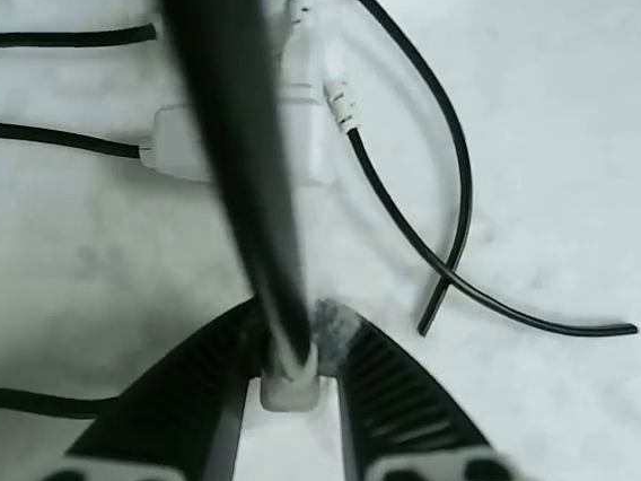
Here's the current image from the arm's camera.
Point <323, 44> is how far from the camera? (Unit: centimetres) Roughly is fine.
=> 15 cm
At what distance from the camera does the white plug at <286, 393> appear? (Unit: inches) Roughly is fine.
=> 5 in
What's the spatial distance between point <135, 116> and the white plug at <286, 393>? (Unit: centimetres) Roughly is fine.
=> 10 cm
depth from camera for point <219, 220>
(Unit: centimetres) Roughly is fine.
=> 16 cm
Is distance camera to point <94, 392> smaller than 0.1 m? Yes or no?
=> No
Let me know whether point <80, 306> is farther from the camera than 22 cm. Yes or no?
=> No
